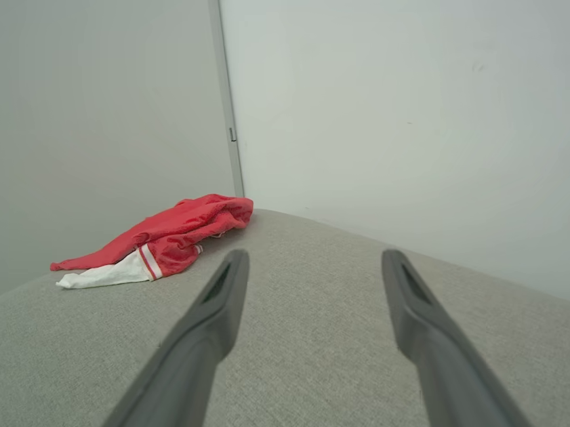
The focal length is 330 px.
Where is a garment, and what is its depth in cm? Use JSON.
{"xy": [154, 251], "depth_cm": 41.4}
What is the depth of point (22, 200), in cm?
63.4
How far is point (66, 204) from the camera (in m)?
0.69
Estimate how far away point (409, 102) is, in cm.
59.4
